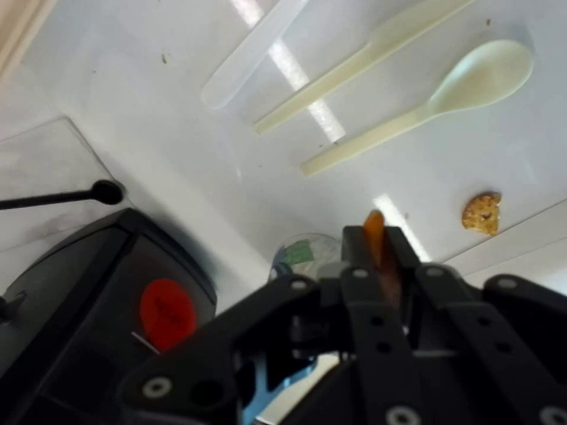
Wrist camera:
Is the spot at (155, 372) farther from the camera than the spot at (524, 65)? Answer yes or no.
Answer:
No.
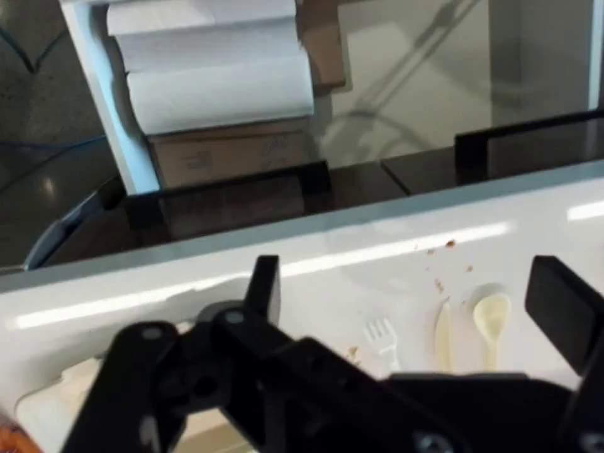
Is the spot at (492, 33) farther from the camera than the spot at (69, 287)? Answer yes or no.
Answer:
Yes.
